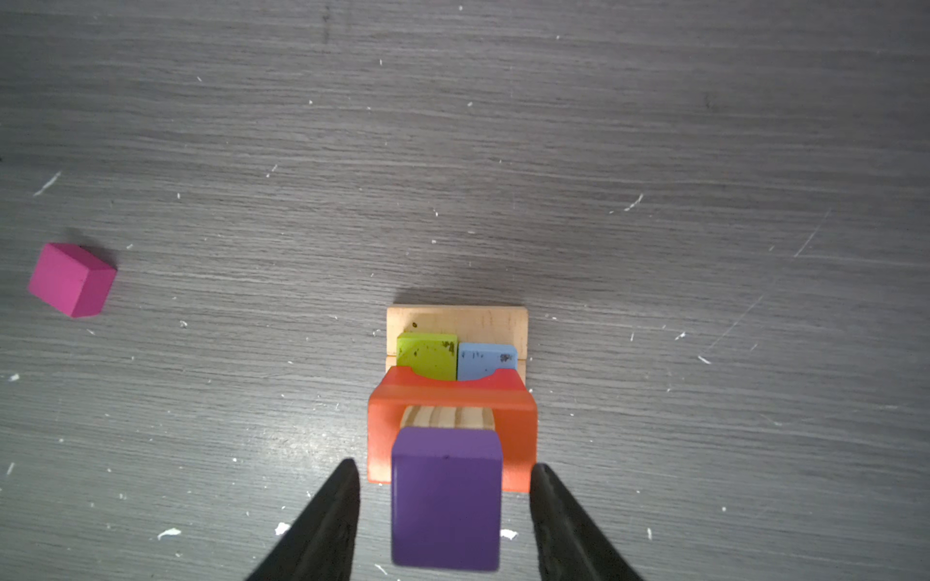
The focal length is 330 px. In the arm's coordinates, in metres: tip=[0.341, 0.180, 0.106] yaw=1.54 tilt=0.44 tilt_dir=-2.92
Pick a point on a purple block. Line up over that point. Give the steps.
Purple block: at (447, 465)
Spot straight below the gripper: (444, 477)
Error right in the picture: about 0.002 m
Error up in the picture: about 0.007 m
Picture right, in the arm's axes = (cos(yaw), sin(yaw)) = (cos(1.54), sin(1.54)) = (0.031, 1.000)
Picture up, in the arm's axes = (-sin(yaw), cos(yaw)) = (-1.000, 0.031)
Move = error right * picture right + error up * picture up = 0.002 * (0.031, 1.000) + 0.007 * (-1.000, 0.031) = (-0.007, 0.002) m
New position = tip + move = (0.341, 0.180) + (-0.007, 0.002) = (0.334, 0.182) m
Distance to move = sqrt((-0.007)^2 + 0.002^2) = 0.007 m
Lined up already (within 0.02 m)? 0.007 < 0.02, so yes
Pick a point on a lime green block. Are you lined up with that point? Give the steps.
Lime green block: at (427, 352)
Spot straight below the gripper: (444, 477)
Error right in the picture: about -0.016 m
Error up in the picture: about 0.021 m
Picture right, in the arm's axes = (cos(yaw), sin(yaw)) = (cos(1.54), sin(1.54)) = (0.031, 1.000)
Picture up, in the arm's axes = (-sin(yaw), cos(yaw)) = (-1.000, 0.031)
Move = error right * picture right + error up * picture up = -0.016 * (0.031, 1.000) + 0.021 * (-1.000, 0.031) = (-0.021, -0.015) m
New position = tip + move = (0.341, 0.180) + (-0.021, -0.015) = (0.320, 0.165) m
Distance to move = sqrt((-0.021)^2 + (-0.015)^2) = 0.026 m
Lined up (within 0.02 m)? 0.026 >= 0.02, so no
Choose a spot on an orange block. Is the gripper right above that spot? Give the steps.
Orange block: at (499, 392)
Spot straight below the gripper: (444, 477)
Error right in the picture: about 0.018 m
Error up in the picture: about 0.014 m
Picture right, in the arm's axes = (cos(yaw), sin(yaw)) = (cos(1.54), sin(1.54)) = (0.031, 1.000)
Picture up, in the arm's axes = (-sin(yaw), cos(yaw)) = (-1.000, 0.031)
Move = error right * picture right + error up * picture up = 0.018 * (0.031, 1.000) + 0.014 * (-1.000, 0.031) = (-0.013, 0.018) m
New position = tip + move = (0.341, 0.180) + (-0.013, 0.018) = (0.328, 0.198) m
Distance to move = sqrt((-0.013)^2 + 0.018^2) = 0.022 m
Lined up (within 0.02 m)? 0.022 >= 0.02, so no
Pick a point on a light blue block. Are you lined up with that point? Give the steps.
Light blue block: at (482, 358)
Spot straight below the gripper: (444, 477)
Error right in the picture: about 0.010 m
Error up in the picture: about 0.017 m
Picture right, in the arm's axes = (cos(yaw), sin(yaw)) = (cos(1.54), sin(1.54)) = (0.031, 1.000)
Picture up, in the arm's axes = (-sin(yaw), cos(yaw)) = (-1.000, 0.031)
Move = error right * picture right + error up * picture up = 0.010 * (0.031, 1.000) + 0.017 * (-1.000, 0.031) = (-0.017, 0.011) m
New position = tip + move = (0.341, 0.180) + (-0.017, 0.011) = (0.324, 0.191) m
Distance to move = sqrt((-0.017)^2 + 0.011^2) = 0.02025 m
Lined up (within 0.02 m)? 0.02025 >= 0.02, so no
